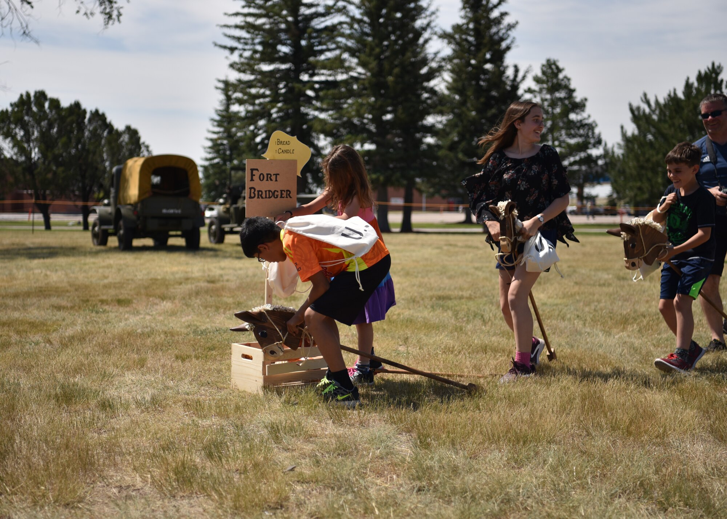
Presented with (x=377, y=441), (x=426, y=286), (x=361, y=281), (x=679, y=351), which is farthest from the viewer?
(x=426, y=286)

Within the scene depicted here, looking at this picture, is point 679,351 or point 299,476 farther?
point 679,351

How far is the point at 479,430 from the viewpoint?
3541 mm

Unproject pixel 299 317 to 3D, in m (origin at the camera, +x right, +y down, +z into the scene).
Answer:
(-0.41, 0.38, 4.21)

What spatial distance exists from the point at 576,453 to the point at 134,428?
2350 millimetres

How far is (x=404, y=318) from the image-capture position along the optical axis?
7352 millimetres

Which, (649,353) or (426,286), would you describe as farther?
(426,286)

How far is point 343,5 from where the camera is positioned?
1382 inches

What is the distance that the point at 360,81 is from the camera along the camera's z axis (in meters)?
33.7

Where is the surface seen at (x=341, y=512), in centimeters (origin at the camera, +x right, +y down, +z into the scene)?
(-9, 101, 260)

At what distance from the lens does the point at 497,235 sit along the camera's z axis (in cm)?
467

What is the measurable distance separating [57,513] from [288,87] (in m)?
34.7

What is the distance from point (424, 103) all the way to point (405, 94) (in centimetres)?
127

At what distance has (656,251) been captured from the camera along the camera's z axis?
4.94m

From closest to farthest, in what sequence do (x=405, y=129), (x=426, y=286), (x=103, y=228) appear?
(x=426, y=286)
(x=103, y=228)
(x=405, y=129)

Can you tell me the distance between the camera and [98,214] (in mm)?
18984

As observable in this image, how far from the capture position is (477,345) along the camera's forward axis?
235 inches

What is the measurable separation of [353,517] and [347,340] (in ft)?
11.7

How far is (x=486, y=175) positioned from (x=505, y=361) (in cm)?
154

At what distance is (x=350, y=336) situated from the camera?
6367 mm

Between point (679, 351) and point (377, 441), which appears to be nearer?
point (377, 441)

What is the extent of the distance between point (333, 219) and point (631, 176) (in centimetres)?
4104

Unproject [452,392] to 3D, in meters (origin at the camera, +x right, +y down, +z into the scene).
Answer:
(0.60, 0.90, 4.43)
